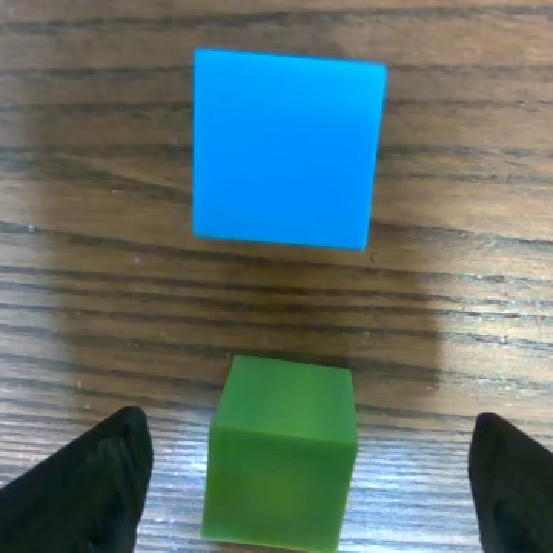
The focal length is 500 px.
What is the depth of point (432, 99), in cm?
9.3
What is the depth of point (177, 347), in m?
0.11
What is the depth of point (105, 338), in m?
0.11
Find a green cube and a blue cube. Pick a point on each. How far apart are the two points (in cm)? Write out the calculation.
Green cube: pixel (283, 458), depth ≈ 8.8 cm
Blue cube: pixel (284, 149), depth ≈ 7.3 cm
Difference in the image plane ≈ 5.0 cm
Depth difference = 8.8 − 7.3 = 1.5 cm
Total distance = √(difference in the image plane² + depth difference²) = √(5.0² + 1.5²) = 5.2 cm
